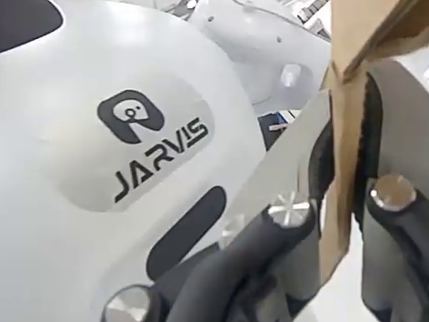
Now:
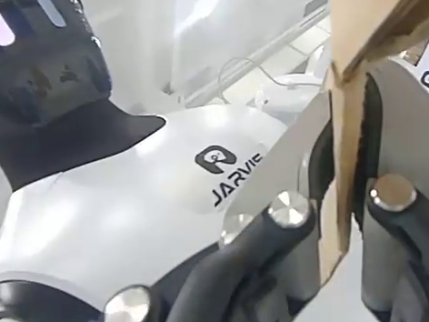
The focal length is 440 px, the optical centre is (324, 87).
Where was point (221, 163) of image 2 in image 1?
[139, 125]
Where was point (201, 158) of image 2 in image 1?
[108, 111]
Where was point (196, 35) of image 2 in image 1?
out of view
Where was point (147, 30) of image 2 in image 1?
out of view
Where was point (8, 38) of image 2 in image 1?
out of view
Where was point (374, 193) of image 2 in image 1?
on the gripper
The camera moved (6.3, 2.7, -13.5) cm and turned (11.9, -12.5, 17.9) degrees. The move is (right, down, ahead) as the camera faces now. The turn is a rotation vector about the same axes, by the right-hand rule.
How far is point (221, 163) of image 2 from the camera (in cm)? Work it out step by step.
Match in image 1: (139, 125)
Lens distortion: small
Without the rotation = (139, 125) rotated by (-11.9, 12.5, -17.9) degrees = (270, 255)
Disparity in y = 255 − 163 = 92 px
Pixels from centre = 255 − 87 = 168 px
Depth = (focal length × move down − pixels from centre × move ahead) / disparity = (440 × 2.7 − 168 × (-13.5)) / 92 = (1188 − (-2268)) / 92 = 3456 / 92 = 37.6 cm
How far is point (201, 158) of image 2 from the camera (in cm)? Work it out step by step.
Match in image 1: (108, 111)
Lens distortion: too large to triangulate
Depth ≈ 38.5 cm
